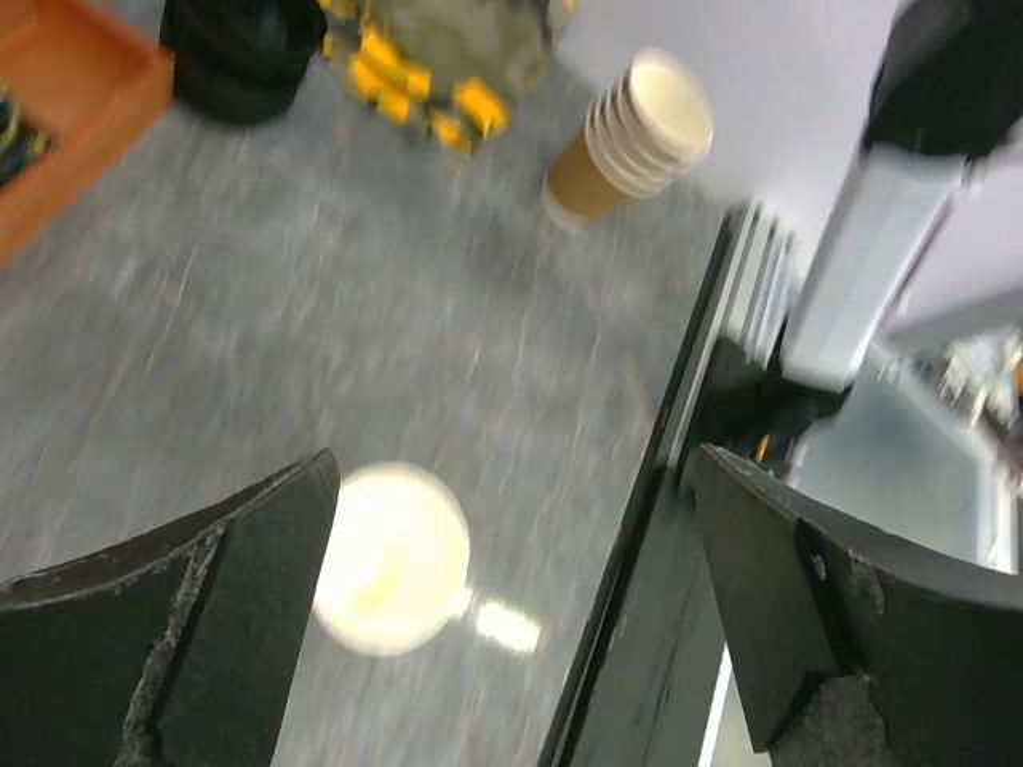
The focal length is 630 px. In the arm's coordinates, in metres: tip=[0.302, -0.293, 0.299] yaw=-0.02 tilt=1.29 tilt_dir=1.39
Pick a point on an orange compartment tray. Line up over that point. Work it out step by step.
Orange compartment tray: pixel (87, 79)
Where the gripper would land: (297, 564)
Error right in the image ≈ -0.172 m
Error up in the image ≈ 0.297 m
Image right, in the arm's axes = (cos(yaw), sin(yaw)) = (cos(-0.02), sin(-0.02)) = (1.000, -0.020)
Image up, in the arm's axes = (-sin(yaw), cos(yaw)) = (0.020, 1.000)
Move = error right × image right + error up × image up = -0.172 × (1.000, -0.020) + 0.297 × (0.020, 1.000) = (-0.166, 0.300) m
New position = tip + move = (0.302, -0.293) + (-0.166, 0.300) = (0.136, 0.007) m
Distance to move = √((-0.166)² + 0.300²) = 0.343 m
Lined up before moving (within 0.02 m)? 0.343 ≥ 0.02, so no
